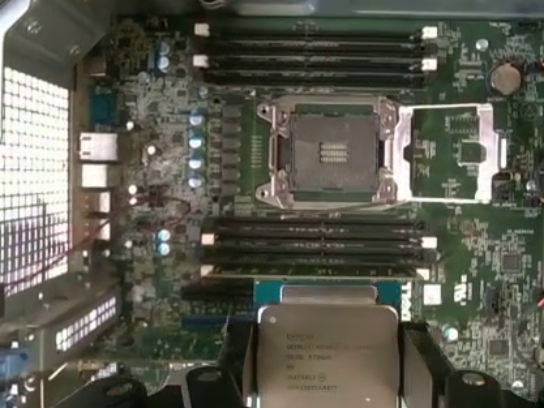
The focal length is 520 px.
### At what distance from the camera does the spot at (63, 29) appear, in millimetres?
259 mm

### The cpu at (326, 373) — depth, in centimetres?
15.8 cm

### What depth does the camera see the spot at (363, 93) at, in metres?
0.342 m

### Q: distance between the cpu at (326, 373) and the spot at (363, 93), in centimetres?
22.8 cm

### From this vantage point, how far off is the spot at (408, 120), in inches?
13.0 in

